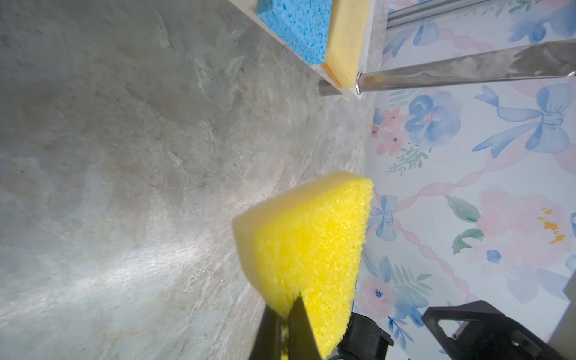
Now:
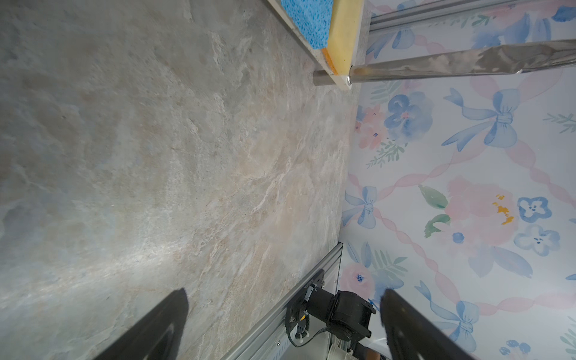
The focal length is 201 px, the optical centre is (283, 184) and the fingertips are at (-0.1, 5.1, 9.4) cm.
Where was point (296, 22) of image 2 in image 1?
[286, 40]
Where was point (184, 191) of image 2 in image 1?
[169, 228]
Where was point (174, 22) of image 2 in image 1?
[149, 53]
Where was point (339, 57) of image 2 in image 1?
[342, 70]
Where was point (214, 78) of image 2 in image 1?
[200, 105]
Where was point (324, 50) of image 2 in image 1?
[323, 64]
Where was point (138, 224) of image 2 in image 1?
[116, 269]
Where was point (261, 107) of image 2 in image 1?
[257, 128]
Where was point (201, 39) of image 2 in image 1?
[182, 66]
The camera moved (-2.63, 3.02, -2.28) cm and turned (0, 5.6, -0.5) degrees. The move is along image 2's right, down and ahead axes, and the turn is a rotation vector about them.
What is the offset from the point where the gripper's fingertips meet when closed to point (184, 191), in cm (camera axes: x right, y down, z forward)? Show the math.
In image 1: (169, 228)
Lens distortion: small
With the camera's turn undone = (169, 228) rotated by (0, -5.6, 0.5) degrees = (141, 230)
Parallax in x = 141 - 184 = -43 px
Pixels from centre = 141 - 283 = -142 px
Depth = (focal length * move right - pixels from centre * move ahead) / parallax = (201 * (-2.63) - (-142) * (-2.28)) / (-43) = (-528.63 - 323.76) / (-43) = -852.39 / (-43) = 19.8 cm
Right of the camera = (x - centre x) * depth / focal length = (184 - 283) * 19.8 / 201 = -9.8 cm
Down from the camera = (y - centre y) * depth / focal length = (191 - 184) * 19.8 / 201 = 0.7 cm
Offset = (right, down, depth) - fingertips = (-9.8, 0.7, 19.8) - (-0.1, 5.1, 9.4) = (-9.7, -4.4, 10.4) cm
If I closed now, would that point be between the fingertips? no
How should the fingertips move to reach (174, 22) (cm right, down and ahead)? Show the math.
In image 1: (149, 53)
Lens distortion: small
With the camera's turn undone = (149, 53) rotated by (0, -5.6, 0.5) degrees = (120, 42)
Parallax in x = 120 - 174 = -54 px
Pixels from centre = 120 - 283 = -163 px
Depth = (focal length * move right - pixels from centre * move ahead) / parallax = (201 * (-2.63) - (-163) * (-2.28)) / (-54) = (-528.63 - 371.64) / (-54) = -900.27 / (-54) = 16.7 cm
Right of the camera: about -9.0 cm
Down from the camera: about -12.6 cm
Offset = (right, down, depth) - fingertips = (-9.0, -12.6, 16.7) - (-0.1, 5.1, 9.4) = (-8.9, -17.7, 7.3) cm
If I closed now, would that point be between the fingertips? no
